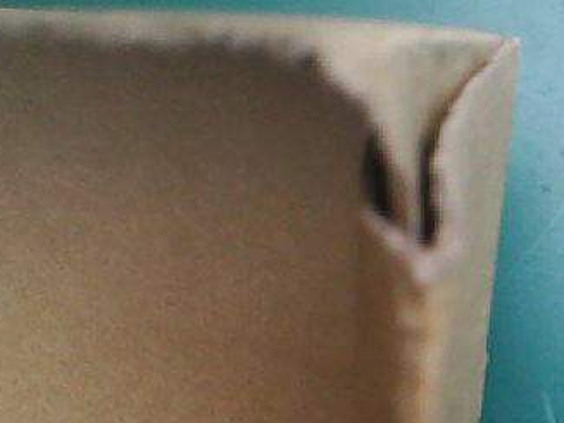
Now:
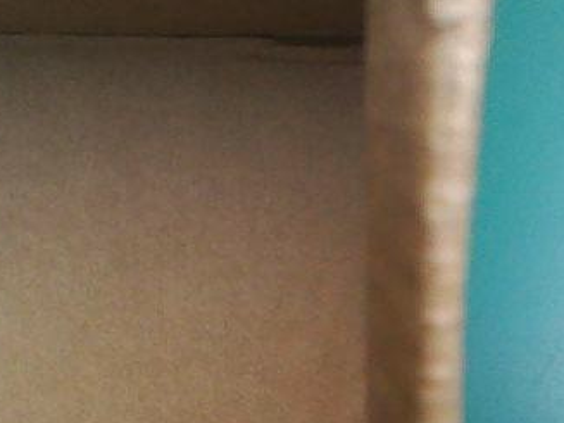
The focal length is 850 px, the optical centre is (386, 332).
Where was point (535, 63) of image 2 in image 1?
out of view
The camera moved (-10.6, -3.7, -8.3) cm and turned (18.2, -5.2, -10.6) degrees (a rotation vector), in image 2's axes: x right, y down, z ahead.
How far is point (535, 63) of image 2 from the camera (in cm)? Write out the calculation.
In image 1: out of view, so can't triangulate
Depth by eye ≈ 38.4 cm
